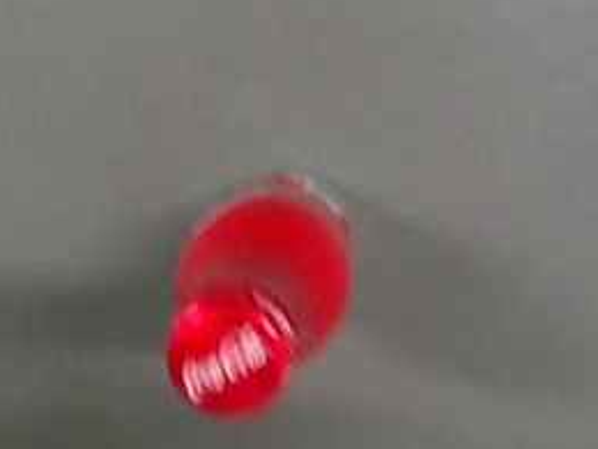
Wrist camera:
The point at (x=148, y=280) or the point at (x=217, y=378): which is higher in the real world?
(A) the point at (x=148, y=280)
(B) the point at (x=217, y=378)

(B)

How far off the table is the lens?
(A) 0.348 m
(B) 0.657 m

(A)

